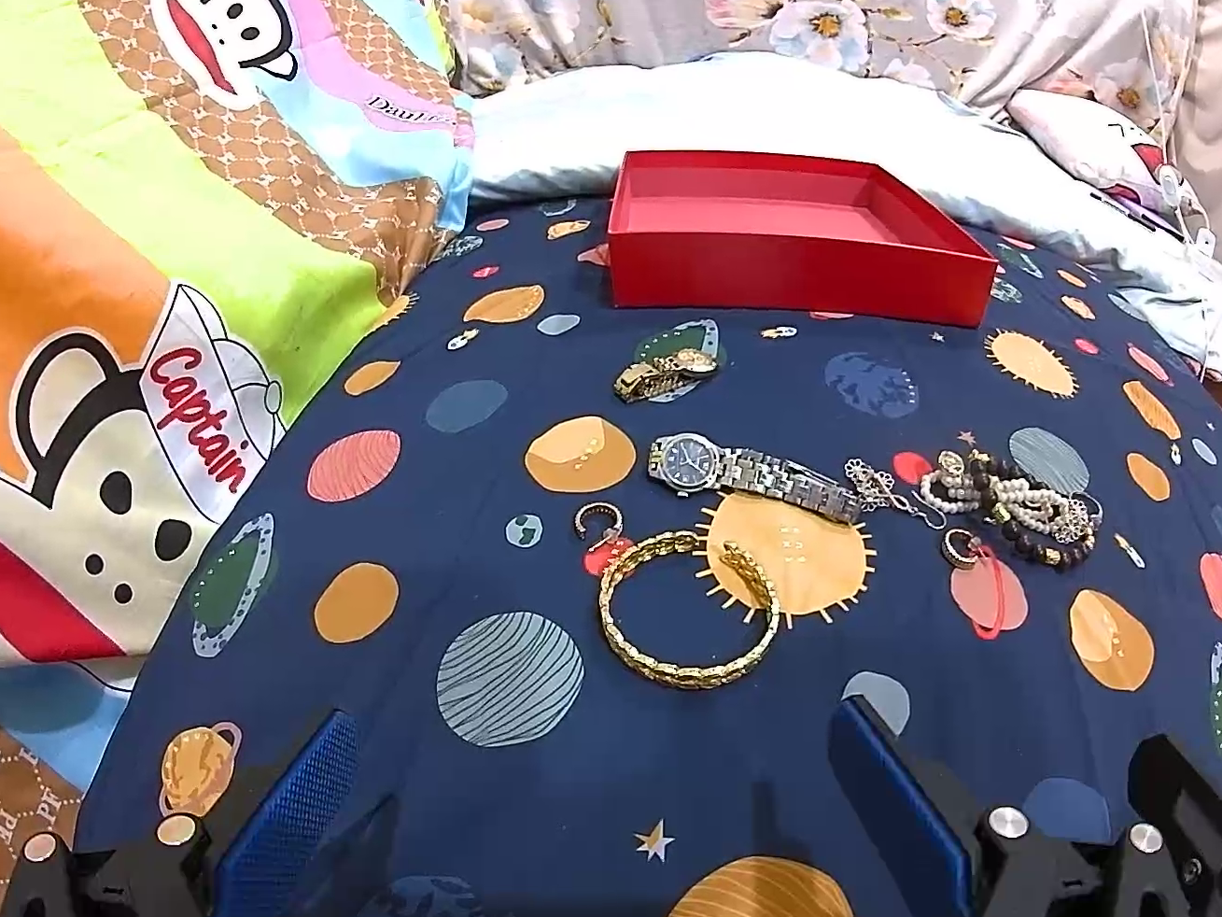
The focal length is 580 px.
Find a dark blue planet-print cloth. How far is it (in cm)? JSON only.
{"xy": [595, 901], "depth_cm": 13.0}
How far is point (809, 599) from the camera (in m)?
0.184
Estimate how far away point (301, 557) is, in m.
0.218
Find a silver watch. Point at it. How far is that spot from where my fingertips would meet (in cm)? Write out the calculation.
Where the fingertips would meet: at (586, 686), depth ~ 13.1 cm
Silver watch: at (688, 463), depth ~ 22.1 cm
Forward = object depth - fingertip depth = 22.1 - 13.1 = 9.0 cm
Right of the fingertips ~ 4.0 cm
Down from the fingertips ~ -6.3 cm
Straight-line distance = sqrt(forward**2 + right**2 + down**2) = sqrt(9.0**2 + 4.0**2 + (-6.3)**2) = 11.7 cm
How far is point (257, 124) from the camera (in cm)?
32.3
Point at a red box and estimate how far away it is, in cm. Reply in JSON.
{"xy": [797, 256], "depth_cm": 27.7}
